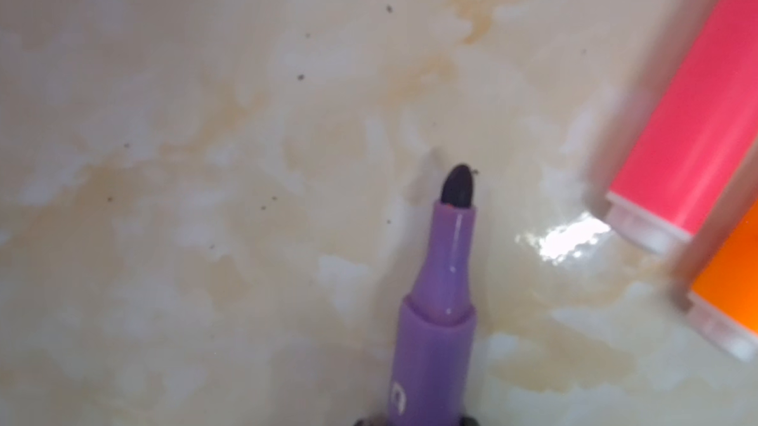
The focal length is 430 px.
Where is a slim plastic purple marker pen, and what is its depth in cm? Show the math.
Position in the image: (437, 318)
Opposite edges: (392, 369), (465, 378)
Span in the image = √((465 - 392)² + (378 - 369)²) = 74 px
True span ≈ 1.4 cm
Distance = focal length × true span / span in the image = 430 × 1.4 / 74 = 8.1 cm
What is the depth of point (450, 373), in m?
0.08
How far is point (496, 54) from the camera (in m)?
0.08
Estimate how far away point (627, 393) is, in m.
0.09
